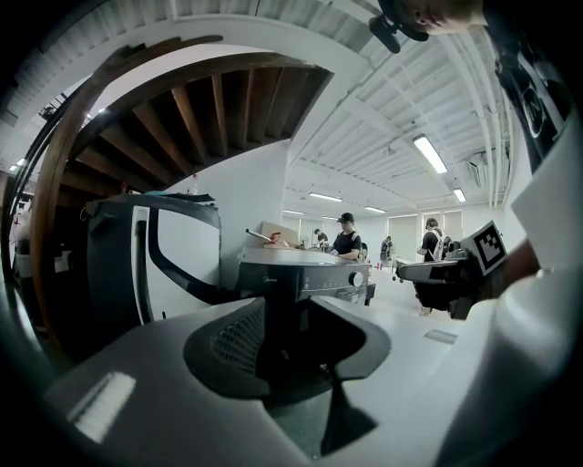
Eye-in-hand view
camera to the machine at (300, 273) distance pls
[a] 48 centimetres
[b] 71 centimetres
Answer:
[a] 48 centimetres
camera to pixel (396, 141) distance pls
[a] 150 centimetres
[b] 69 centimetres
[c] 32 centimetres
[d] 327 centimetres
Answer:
[a] 150 centimetres
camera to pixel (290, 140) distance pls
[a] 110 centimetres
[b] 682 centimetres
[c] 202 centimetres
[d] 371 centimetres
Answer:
[c] 202 centimetres
